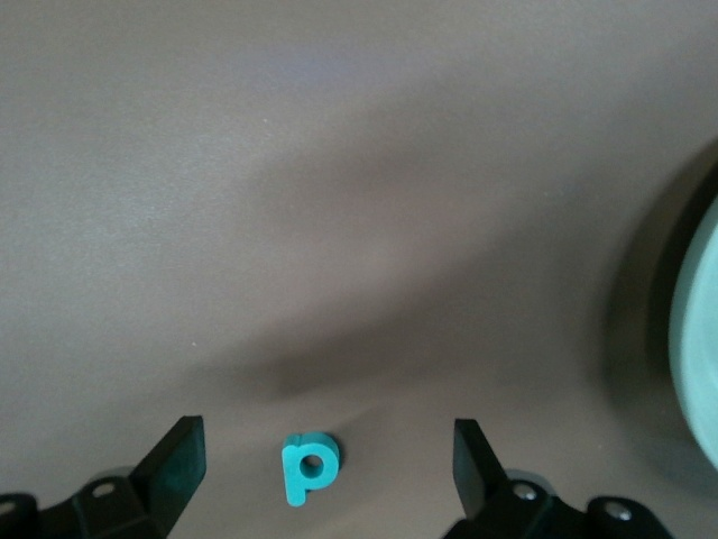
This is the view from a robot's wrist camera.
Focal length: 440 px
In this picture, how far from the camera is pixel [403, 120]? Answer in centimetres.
16.8 cm
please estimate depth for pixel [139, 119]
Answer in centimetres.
16.2 cm
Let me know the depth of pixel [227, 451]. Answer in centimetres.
19.4 cm
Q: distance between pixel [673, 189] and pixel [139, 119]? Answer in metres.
0.215 m
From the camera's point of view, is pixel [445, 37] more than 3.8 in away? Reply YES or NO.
YES
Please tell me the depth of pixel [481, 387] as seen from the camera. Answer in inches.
7.6 in
